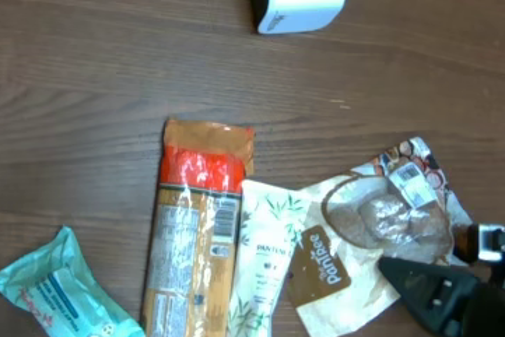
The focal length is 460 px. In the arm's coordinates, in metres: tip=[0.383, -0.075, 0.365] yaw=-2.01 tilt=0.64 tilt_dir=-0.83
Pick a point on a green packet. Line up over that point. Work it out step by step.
Green packet: at (48, 285)
Spot straight below the gripper: (104, 229)
Gap right in the image: about -0.049 m
Gap up in the image: about -0.048 m
Image right, in the arm's axes = (cos(yaw), sin(yaw)) = (cos(-2.01), sin(-2.01)) = (-0.425, -0.905)
Image up, in the arm's axes = (-sin(yaw), cos(yaw)) = (0.905, -0.425)
Move = gap right * image right + gap up * image up = -0.049 * (-0.425, -0.905) + (-0.048) * (0.905, -0.425) = (-0.023, 0.065) m
Target = tip + move = (0.383, -0.075) + (-0.023, 0.065) = (0.360, -0.010) m
Length of the move = sqrt((-0.023)^2 + 0.065^2) = 0.069 m
Lined up before moving (within 0.02 m)? 0.069 >= 0.02, so no
